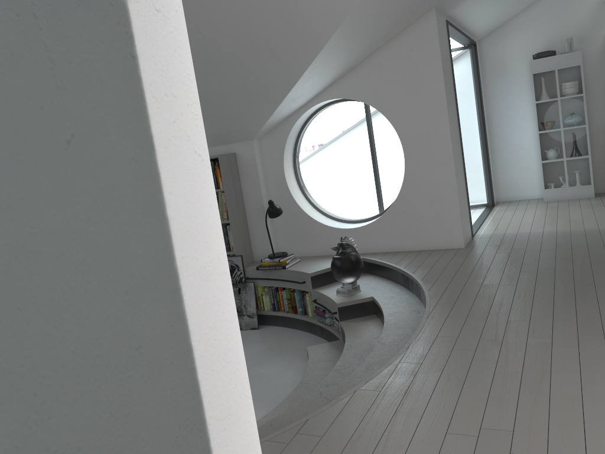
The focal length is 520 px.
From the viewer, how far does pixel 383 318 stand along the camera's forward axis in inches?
176

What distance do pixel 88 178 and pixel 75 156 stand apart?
0.04 m

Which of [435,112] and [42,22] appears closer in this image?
[42,22]

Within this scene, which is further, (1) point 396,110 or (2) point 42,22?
(1) point 396,110

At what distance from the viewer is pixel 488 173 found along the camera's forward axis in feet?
25.5

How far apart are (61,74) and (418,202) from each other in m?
5.07

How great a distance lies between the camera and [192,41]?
184 inches

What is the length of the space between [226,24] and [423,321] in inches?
114

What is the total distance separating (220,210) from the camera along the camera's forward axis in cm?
618

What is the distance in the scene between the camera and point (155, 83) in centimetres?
97

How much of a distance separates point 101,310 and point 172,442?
0.95 ft

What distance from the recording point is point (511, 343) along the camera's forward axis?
3.01 m

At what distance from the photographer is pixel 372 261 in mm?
5615

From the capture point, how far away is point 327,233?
6140mm

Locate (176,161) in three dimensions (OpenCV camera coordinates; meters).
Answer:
(-0.24, -0.10, 1.00)

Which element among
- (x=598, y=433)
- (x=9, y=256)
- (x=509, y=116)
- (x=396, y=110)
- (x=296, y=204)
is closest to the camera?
(x=9, y=256)

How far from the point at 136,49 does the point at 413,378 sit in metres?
2.36

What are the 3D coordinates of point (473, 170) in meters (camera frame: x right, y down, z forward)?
(9.40, -2.24, 28.78)

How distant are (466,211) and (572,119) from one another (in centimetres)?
2446

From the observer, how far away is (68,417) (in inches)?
29.5

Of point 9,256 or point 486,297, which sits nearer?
point 9,256

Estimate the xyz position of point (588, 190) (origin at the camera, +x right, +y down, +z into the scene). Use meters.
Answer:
(3.93, -0.28, 7.21)

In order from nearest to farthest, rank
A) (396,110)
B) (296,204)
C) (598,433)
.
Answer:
1. (598,433)
2. (396,110)
3. (296,204)
